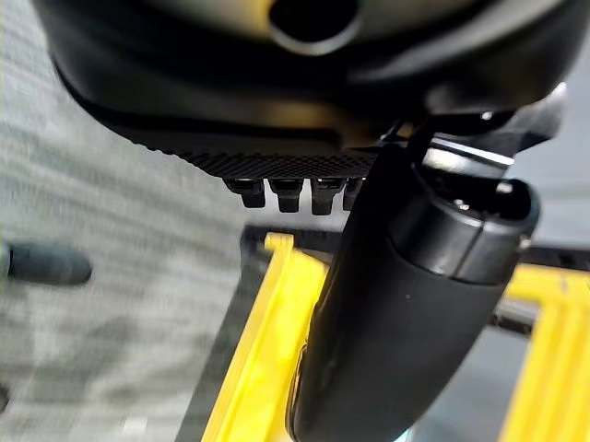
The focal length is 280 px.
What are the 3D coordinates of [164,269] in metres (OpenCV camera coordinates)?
(-0.312, 0.073, 0.605)

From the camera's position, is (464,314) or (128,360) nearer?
(464,314)

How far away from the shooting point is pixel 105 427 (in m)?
0.573

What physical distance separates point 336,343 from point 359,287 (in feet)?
0.061

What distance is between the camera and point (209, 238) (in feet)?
2.145

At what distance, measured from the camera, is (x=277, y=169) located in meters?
0.088

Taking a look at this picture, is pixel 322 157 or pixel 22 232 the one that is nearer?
pixel 322 157

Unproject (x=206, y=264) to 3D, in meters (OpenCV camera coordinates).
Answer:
(-0.239, 0.069, 0.659)

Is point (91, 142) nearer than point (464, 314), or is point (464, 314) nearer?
point (464, 314)

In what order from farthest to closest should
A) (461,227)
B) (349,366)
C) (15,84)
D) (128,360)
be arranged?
(128,360), (15,84), (349,366), (461,227)

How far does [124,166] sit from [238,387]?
468 mm

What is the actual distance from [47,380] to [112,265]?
0.761ft

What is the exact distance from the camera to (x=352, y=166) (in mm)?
81

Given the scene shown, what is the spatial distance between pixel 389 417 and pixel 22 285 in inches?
25.63

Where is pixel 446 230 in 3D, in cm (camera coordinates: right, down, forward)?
(2.6, -0.1, 5.2)

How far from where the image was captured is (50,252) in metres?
0.491

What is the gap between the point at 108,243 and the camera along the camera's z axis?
543 millimetres

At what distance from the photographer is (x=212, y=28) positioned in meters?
0.043

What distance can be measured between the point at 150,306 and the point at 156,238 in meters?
0.145

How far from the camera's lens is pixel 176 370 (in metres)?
0.648

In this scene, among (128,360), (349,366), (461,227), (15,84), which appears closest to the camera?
(461,227)

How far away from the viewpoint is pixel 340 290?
7.0cm

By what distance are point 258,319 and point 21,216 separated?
1.441 feet
